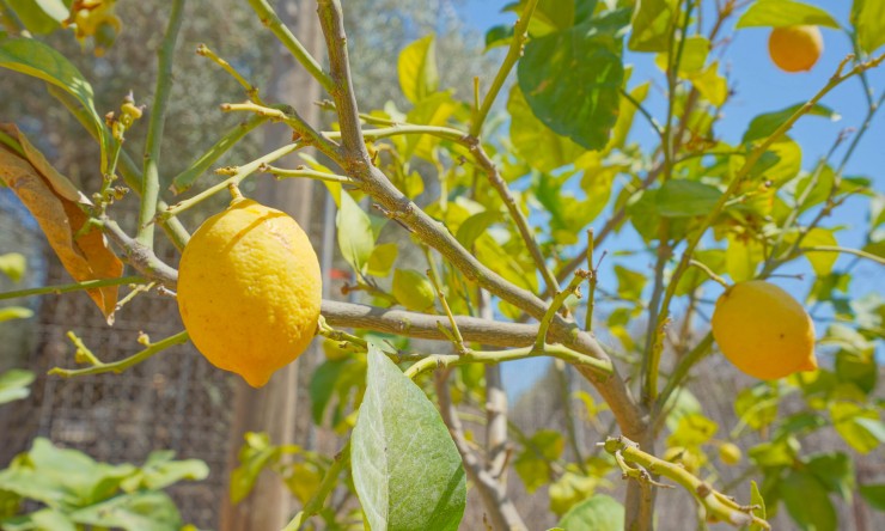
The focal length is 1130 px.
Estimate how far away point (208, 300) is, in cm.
52.1
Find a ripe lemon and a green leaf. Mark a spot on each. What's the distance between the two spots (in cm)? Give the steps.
Ripe lemon: pixel (250, 291), depth: about 52.8 cm
Green leaf: pixel (577, 79), depth: about 75.2 cm
Difference in the image plane: about 22.5 cm
Depth difference = 75.2 - 52.8 = 22.4 cm
Total distance = sqrt(difference in the image plane^2 + depth difference^2) = sqrt(22.5^2 + 22.4^2) = 31.7 cm
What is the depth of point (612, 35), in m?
0.747
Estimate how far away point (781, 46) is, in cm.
93.9
